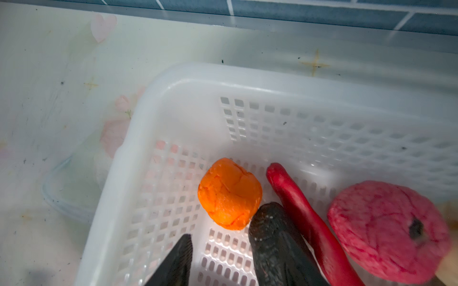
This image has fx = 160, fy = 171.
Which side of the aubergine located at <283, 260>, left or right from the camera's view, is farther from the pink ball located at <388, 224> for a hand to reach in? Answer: left
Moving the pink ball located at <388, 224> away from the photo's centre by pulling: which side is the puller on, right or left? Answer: right
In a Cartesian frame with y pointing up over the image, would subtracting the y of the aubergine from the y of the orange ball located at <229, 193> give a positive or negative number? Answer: positive
